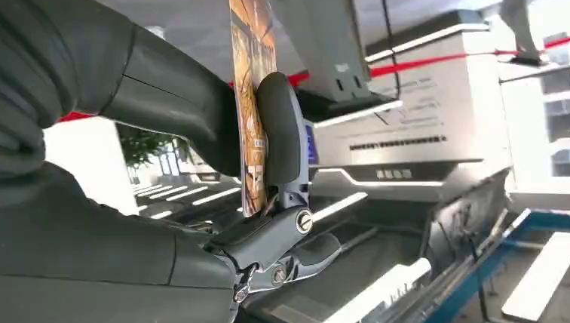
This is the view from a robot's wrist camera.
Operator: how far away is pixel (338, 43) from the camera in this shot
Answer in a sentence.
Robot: It's roughly 1.23 m from the lens.
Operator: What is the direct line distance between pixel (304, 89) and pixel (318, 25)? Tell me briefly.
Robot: 0.24 m or so.
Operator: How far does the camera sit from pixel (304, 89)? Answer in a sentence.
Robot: Its depth is about 1.30 m.
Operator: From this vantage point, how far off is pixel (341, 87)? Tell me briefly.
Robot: Approximately 1.22 m.
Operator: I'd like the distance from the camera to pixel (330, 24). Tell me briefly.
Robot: Depth: 1.22 m.
